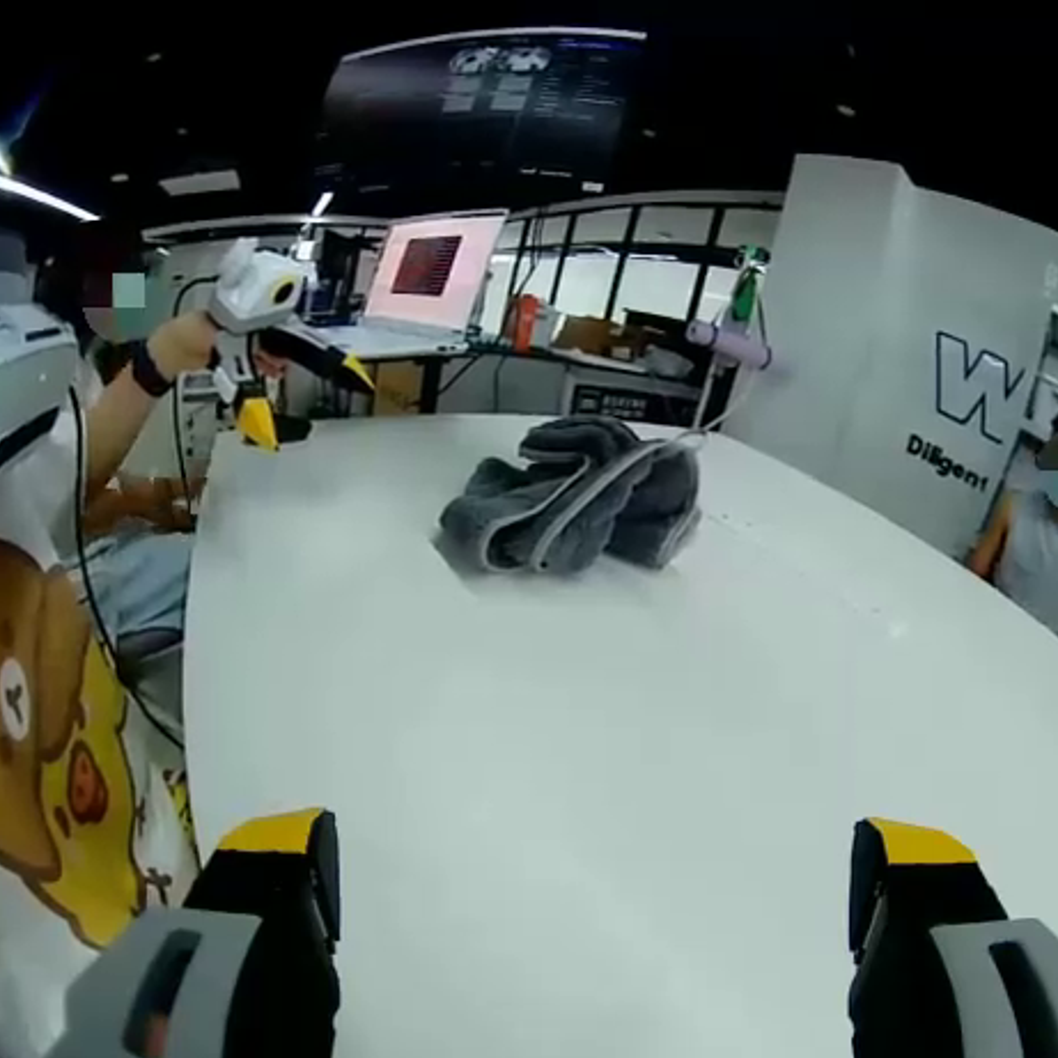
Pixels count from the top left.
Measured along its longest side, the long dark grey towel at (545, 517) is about twenty-two centimetres.
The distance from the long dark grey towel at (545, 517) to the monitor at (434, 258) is sixty-four centimetres.
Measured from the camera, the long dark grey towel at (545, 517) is thirty-nine centimetres away.
